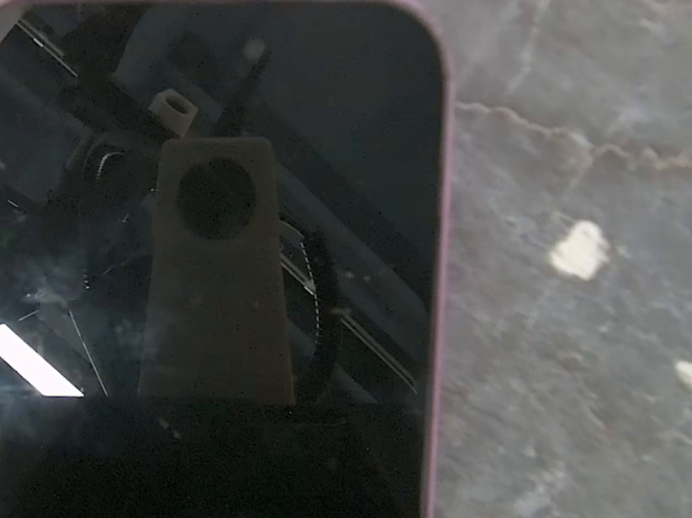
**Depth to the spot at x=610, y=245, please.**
10.7 cm

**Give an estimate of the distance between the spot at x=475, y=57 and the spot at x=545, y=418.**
5.7 cm

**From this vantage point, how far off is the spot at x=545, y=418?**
10.7 cm

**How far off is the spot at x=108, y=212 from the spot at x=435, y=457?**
6.6 cm

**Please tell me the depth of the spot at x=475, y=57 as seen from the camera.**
9.9 cm

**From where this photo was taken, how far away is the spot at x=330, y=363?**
8.8 cm

